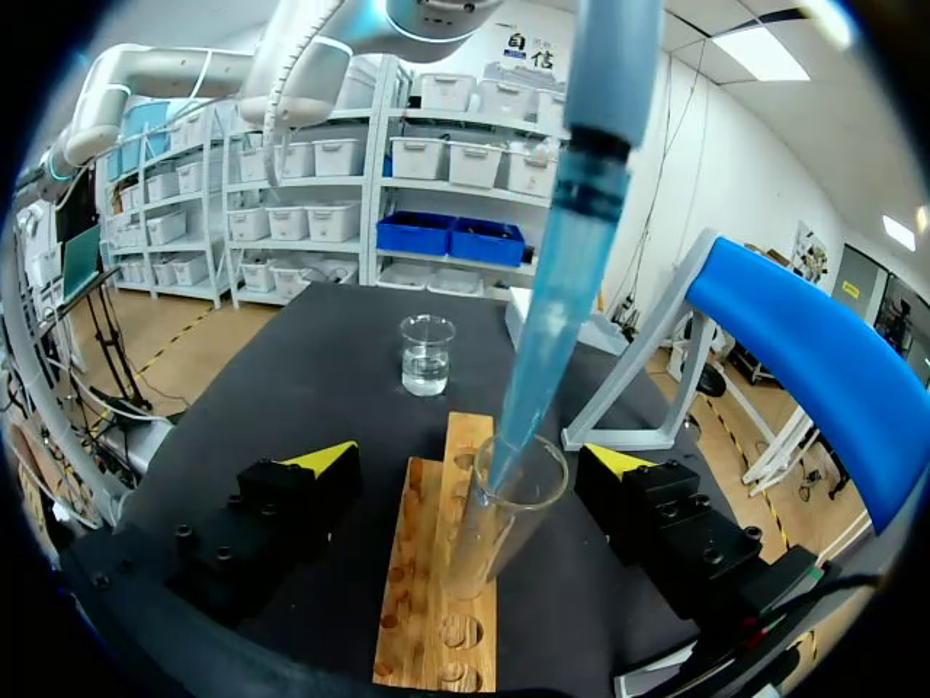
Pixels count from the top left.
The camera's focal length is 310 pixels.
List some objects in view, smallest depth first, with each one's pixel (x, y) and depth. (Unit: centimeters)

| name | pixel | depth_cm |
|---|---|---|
| glass beaker | [427, 339] | 36.7 |
| white plastic bin | [445, 92] | 124.1 |
| white plastic bin | [506, 99] | 128.4 |
| white plastic bin | [551, 105] | 128.5 |
| white plastic bin | [411, 157] | 140.3 |
| white plastic bin | [471, 165] | 141.0 |
| white plastic bin | [534, 175] | 144.6 |
| white plastic bin | [336, 157] | 144.9 |
| white plastic bin | [252, 224] | 156.8 |
| blue plastic bin | [426, 233] | 158.0 |
| blue plastic bin | [478, 240] | 159.7 |
| white plastic bin | [285, 223] | 160.8 |
| white plastic bin | [327, 223] | 162.7 |
| white plastic bin | [410, 277] | 202.0 |
| white plastic bin | [458, 282] | 203.1 |

